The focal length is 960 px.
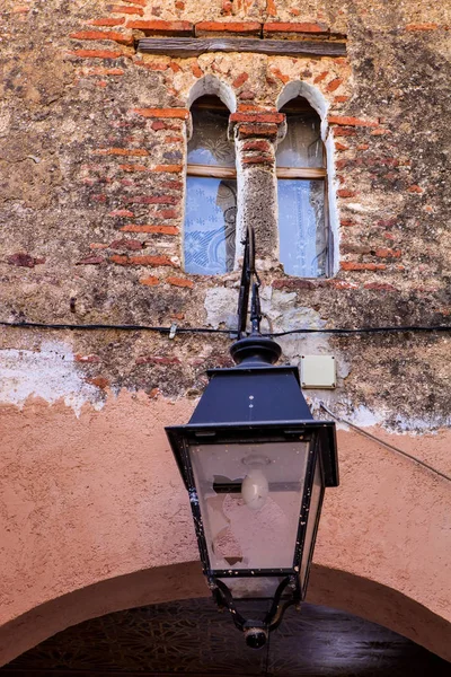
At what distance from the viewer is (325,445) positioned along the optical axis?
9.25 feet

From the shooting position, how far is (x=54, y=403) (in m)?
3.89

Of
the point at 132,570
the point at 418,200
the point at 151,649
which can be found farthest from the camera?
the point at 151,649

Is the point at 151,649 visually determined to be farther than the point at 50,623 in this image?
Yes

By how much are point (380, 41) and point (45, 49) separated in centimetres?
166

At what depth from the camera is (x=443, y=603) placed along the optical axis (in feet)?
11.7

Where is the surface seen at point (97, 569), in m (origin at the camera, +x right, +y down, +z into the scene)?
(-0.48, 0.86, 3.58)

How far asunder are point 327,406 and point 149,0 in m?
2.30

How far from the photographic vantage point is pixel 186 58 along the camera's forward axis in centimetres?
470

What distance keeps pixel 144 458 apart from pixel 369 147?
1849 mm

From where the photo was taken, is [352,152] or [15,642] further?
[352,152]

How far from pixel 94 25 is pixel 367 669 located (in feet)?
13.4

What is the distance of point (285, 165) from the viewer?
4742 millimetres

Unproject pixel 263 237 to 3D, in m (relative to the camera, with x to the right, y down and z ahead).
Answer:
(0.17, -0.45, 4.30)

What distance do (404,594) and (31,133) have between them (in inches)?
104

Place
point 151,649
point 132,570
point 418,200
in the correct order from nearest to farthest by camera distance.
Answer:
point 132,570, point 418,200, point 151,649

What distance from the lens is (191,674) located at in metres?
5.95

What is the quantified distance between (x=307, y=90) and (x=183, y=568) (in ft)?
7.88

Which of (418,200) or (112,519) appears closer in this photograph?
(112,519)

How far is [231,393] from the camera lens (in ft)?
9.58

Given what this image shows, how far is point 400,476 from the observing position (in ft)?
12.5

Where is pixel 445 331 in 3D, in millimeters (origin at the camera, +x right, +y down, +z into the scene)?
(943, -31, 4105)

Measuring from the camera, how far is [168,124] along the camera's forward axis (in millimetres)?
4523
